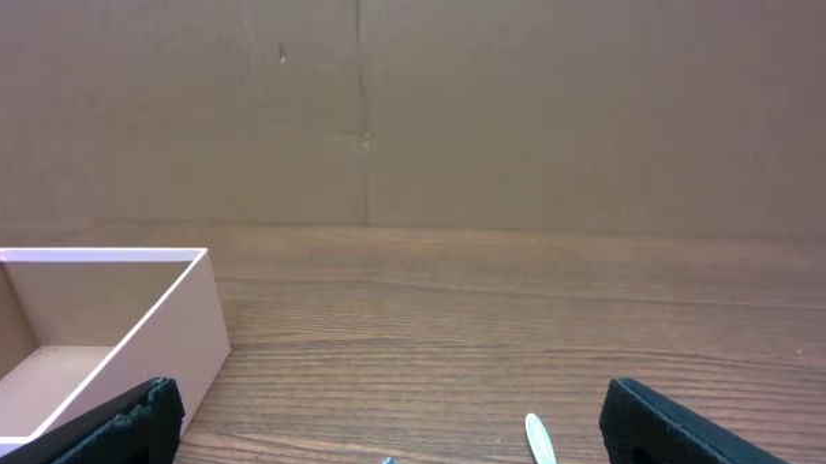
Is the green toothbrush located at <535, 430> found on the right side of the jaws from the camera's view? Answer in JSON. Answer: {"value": true}
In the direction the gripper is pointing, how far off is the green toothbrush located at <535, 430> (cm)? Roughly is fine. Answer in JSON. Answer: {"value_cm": 15}
